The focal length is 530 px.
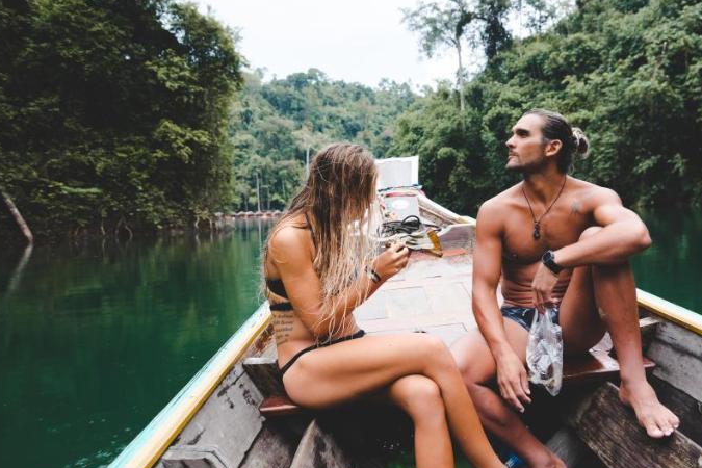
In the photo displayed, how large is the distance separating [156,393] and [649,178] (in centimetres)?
1707

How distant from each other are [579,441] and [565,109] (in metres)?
19.5

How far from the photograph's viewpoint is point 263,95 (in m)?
78.2

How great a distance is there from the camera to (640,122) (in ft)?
52.0

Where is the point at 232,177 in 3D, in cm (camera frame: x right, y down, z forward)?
(-481, -253, 2376)

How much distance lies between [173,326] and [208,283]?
3.26 metres

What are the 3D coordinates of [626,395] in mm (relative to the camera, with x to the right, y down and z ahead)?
(876, 507, 1561)

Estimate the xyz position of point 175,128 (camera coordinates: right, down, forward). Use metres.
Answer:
(-5.56, -3.57, 18.46)

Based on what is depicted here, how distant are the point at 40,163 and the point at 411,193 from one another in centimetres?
1383

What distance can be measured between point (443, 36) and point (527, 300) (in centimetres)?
2672

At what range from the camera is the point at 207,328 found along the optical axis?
6965mm

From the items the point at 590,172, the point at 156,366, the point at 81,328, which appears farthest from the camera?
the point at 590,172

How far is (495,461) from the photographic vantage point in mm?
1532

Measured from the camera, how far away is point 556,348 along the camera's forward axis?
1.66 meters

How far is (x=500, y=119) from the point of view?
21.7 meters

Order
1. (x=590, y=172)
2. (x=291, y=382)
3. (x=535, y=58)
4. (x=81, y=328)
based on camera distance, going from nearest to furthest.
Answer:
(x=291, y=382) < (x=81, y=328) < (x=590, y=172) < (x=535, y=58)

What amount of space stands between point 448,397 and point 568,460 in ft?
2.23

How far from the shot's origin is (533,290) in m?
2.04

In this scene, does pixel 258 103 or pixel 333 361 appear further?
pixel 258 103

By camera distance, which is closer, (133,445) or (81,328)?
(133,445)

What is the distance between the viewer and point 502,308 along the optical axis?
81.5 inches

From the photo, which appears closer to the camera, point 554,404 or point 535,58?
point 554,404

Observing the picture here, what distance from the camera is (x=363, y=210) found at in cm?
175
